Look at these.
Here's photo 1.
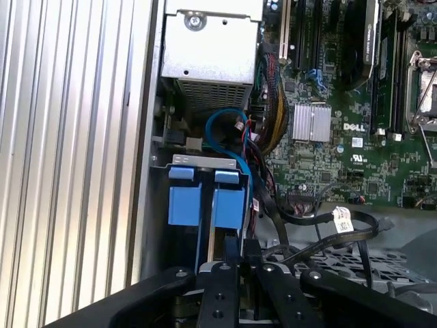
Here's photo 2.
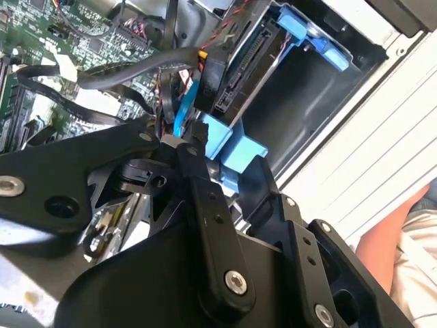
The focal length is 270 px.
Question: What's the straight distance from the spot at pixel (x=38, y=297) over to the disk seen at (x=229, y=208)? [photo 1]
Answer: Straight line: 31.4 cm.

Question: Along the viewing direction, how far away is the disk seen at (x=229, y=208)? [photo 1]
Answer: Around 18.6 cm.

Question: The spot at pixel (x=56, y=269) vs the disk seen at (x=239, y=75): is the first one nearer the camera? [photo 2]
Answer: yep

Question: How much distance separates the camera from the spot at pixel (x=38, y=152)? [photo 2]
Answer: 7.3 cm, roughly.

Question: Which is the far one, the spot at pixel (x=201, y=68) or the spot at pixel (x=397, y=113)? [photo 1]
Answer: The spot at pixel (x=397, y=113).

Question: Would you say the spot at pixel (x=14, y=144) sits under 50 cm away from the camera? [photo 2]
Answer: yep

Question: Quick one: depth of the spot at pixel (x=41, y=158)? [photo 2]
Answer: About 7.1 cm from the camera.

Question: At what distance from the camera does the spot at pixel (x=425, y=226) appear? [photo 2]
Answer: Estimated at 61.7 cm.

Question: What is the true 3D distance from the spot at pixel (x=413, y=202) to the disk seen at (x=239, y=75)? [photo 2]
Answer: Just about 62.3 cm.

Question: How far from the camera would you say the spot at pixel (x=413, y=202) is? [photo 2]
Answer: I'd estimate 59.8 cm.

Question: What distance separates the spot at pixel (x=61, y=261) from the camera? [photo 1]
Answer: 34.1 cm from the camera.

